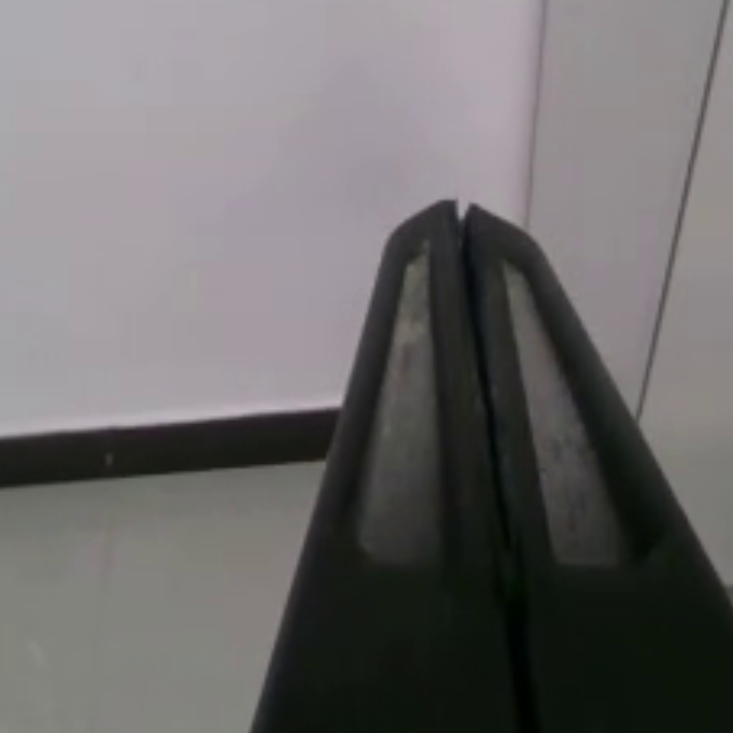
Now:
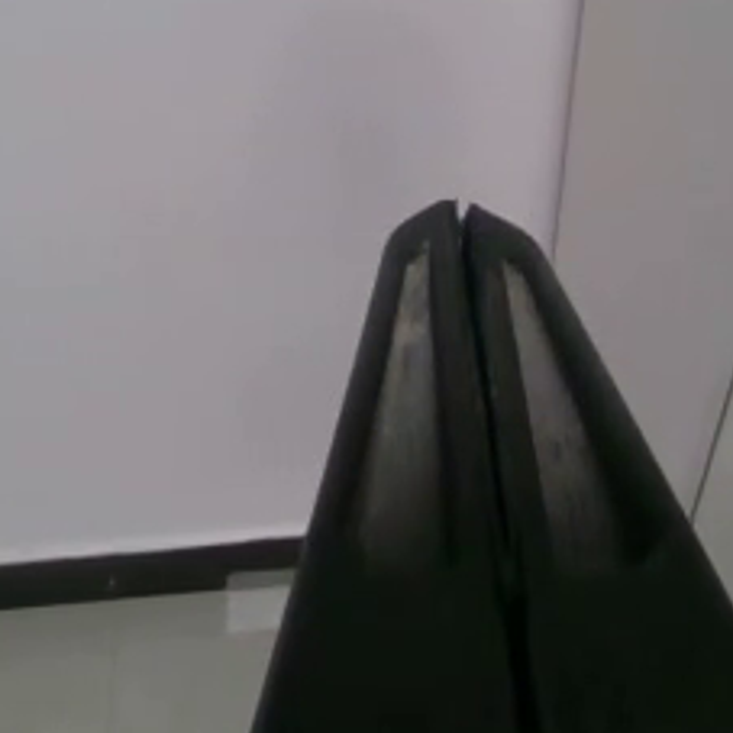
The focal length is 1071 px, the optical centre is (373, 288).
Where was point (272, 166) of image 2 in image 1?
[262, 6]
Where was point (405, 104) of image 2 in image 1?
out of view
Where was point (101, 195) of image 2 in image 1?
[97, 35]
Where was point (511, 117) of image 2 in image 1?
out of view
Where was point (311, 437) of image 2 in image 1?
[303, 303]
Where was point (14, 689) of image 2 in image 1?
[15, 557]
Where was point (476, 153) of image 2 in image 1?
out of view
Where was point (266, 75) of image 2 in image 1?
out of view
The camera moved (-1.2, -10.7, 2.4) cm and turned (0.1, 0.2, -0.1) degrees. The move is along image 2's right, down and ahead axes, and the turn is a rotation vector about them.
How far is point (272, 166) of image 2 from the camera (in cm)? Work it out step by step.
Same point in image 1: (262, 6)
Lens distortion: small
With the camera's turn undone = (262, 6) rotated by (-0.1, -0.2, 0.1) degrees = (259, 8)
Disparity in y = 8 - 166 = -158 px
Pixels from centre = 8 - 288 = -280 px
Depth = (focal length * move down - pixels from centre * move ahead) / disparity = (1071 * (-10.7) - (-280) * 2.4) / (-158) = (-11459.7 - (-672)) / (-158) = -10787.7 / (-158) = 68.3 cm
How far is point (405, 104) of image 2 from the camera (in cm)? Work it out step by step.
Same point in image 1: out of view, so can't triangulate
Estimated depth ~ 66.4 cm
